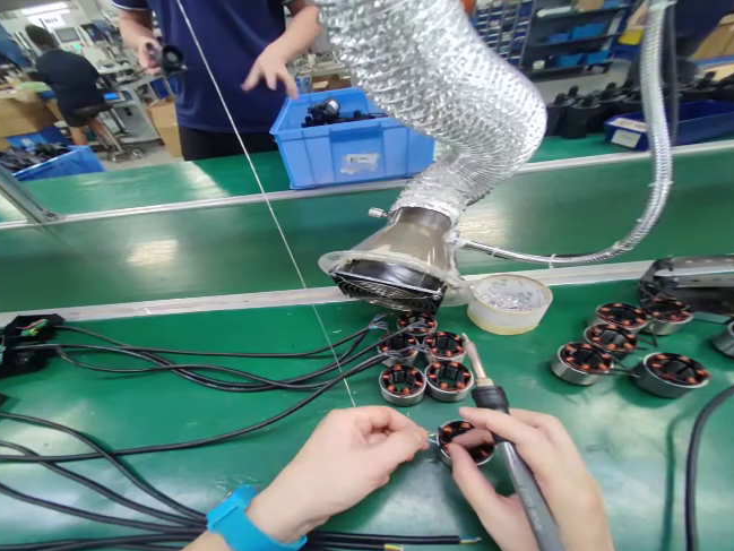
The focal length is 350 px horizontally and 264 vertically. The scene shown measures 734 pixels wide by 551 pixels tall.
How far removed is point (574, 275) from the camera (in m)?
0.498

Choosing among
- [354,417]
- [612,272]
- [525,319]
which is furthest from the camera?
[612,272]

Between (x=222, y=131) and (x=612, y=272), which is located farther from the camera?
(x=222, y=131)

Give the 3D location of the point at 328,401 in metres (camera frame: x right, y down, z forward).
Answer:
(-0.042, 0.178, 0.366)

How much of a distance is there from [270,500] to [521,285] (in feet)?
1.291

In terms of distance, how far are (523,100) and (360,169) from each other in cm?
53.6

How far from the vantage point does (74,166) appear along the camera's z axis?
1341mm

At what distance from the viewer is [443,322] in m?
0.474

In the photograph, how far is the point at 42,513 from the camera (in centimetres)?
28.1

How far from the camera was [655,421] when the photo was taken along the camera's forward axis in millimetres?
355

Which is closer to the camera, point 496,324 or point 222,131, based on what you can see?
point 496,324

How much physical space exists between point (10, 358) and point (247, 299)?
13.40 inches

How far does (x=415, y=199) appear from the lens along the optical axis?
0.425 m

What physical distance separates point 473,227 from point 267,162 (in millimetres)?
1825

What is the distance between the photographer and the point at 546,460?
0.219 metres

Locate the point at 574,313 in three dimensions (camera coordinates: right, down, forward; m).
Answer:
(0.250, 0.064, 0.462)

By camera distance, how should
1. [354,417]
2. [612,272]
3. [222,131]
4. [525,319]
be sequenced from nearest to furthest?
1. [354,417]
2. [525,319]
3. [612,272]
4. [222,131]

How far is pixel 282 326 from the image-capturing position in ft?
1.501

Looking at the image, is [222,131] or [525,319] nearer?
[525,319]

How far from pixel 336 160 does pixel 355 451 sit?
0.743 m

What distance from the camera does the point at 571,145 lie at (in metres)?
0.921

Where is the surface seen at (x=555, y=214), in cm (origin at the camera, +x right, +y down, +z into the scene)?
(82.4, -35.7, 170.5)

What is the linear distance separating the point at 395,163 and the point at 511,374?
63.4cm
